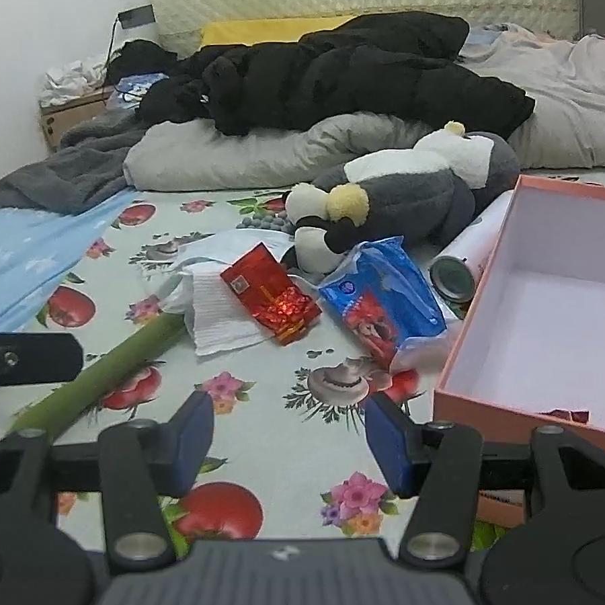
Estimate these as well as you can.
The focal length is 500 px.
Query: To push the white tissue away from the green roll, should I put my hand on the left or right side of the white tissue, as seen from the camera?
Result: Left.
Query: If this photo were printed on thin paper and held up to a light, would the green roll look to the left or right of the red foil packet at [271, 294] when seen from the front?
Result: Left.
